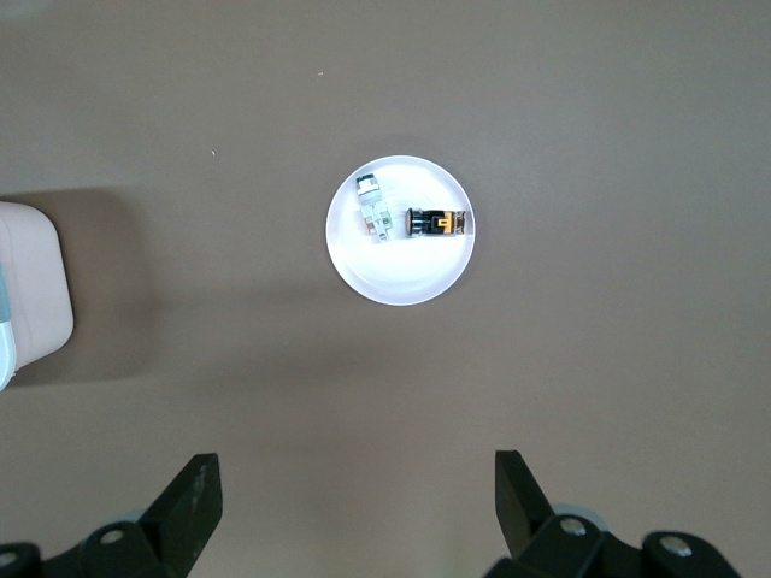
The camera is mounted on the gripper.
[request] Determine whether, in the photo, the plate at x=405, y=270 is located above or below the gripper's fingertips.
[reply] above
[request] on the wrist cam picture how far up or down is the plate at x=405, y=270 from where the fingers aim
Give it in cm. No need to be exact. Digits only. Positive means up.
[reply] +4
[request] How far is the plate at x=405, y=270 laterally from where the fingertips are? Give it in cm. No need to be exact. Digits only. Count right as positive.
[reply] +4
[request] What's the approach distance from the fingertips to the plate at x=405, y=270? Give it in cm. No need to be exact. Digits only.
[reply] 44
